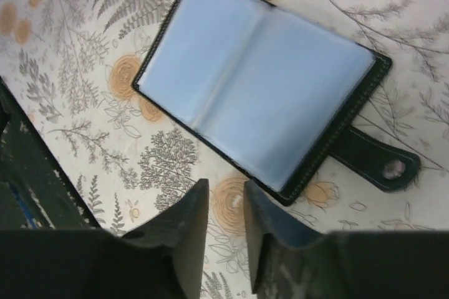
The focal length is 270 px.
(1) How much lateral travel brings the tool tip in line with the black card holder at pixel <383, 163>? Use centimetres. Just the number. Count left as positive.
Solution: -8
